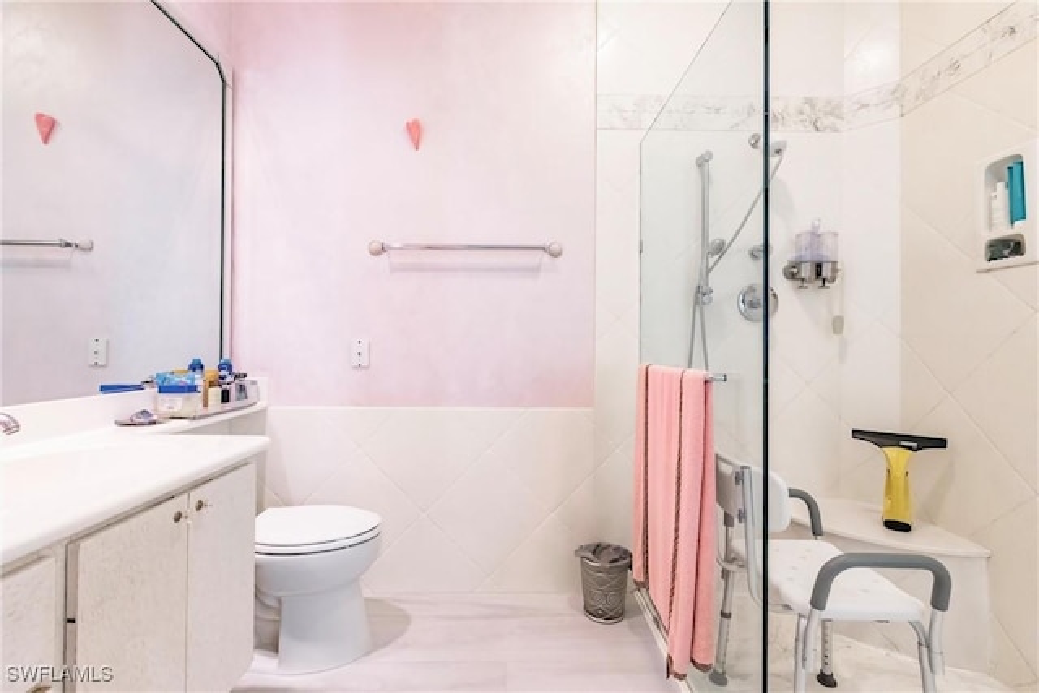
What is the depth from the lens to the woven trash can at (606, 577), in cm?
169.1
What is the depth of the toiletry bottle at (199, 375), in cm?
153.8
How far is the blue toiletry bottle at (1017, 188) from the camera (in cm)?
143.3
